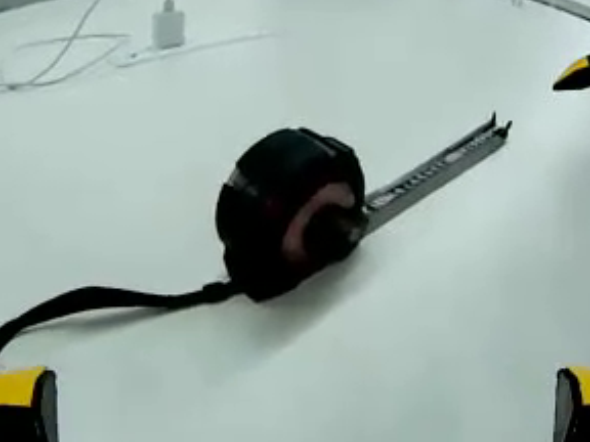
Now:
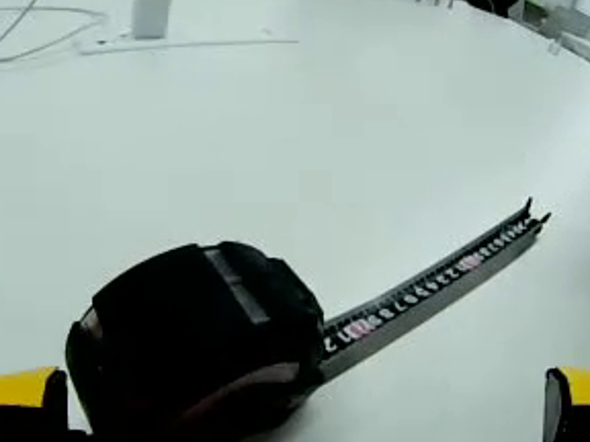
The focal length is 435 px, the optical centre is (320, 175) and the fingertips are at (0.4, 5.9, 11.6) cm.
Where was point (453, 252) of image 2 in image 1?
[440, 152]
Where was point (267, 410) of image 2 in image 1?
[339, 235]
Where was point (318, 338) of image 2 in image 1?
[362, 184]
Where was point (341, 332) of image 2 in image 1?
[371, 202]
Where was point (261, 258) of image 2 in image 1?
[321, 135]
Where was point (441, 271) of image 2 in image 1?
[433, 163]
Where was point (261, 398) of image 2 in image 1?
[336, 218]
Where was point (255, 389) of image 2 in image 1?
[332, 208]
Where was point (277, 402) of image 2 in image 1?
[344, 227]
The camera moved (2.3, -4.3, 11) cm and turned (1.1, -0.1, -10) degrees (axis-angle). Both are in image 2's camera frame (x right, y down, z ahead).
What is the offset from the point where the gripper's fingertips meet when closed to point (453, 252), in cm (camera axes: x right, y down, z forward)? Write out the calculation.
Match in image 1: (440, 152)
Lens distortion: small
Without the rotation = (440, 152) rotated by (-1.1, 0.1, 10) degrees = (442, 182)
Parallax in y = 182 - 252 = -70 px
Pixels from centre = 182 - 175 = 7 px
Depth = (focal length * move down - pixels from centre * move ahead) / parallax = (435 * (-4.3) - 7 * 11) / (-70) = (-1870.5 - 77) / (-70) = -1947.5 / (-70) = 27.8 cm
Right of the camera: about 9.0 cm
Down from the camera: about 5.2 cm
From the fingertips = (right, down, depth) - fingertips = (9.0, 5.2, 27.8) - (0.4, 5.9, 11.6) = (8.6, -0.7, 16.2) cm
Would the fingertips close on that exact spot? no
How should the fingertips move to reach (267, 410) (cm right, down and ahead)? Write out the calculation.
Match in image 1: (339, 235)
Lens distortion: too large to triangulate
Depth by eye: about 13.6 cm
Right of the camera: about -1.9 cm
Down from the camera: about 8.3 cm
From the fingertips = (right, down, depth) - fingertips = (-1.9, 8.3, 13.6) - (0.4, 5.9, 11.6) = (-2.3, 2.4, 2.0) cm
Would the fingertips close on that exact spot? no
